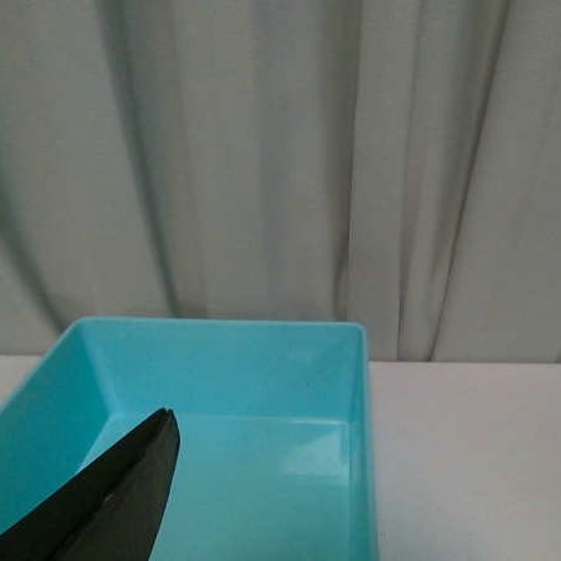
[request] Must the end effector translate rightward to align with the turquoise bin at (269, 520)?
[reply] no
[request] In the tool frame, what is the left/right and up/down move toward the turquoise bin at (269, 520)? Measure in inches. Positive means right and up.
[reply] -2.0, -9.9
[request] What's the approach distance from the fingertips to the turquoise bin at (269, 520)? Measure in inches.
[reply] 6.5
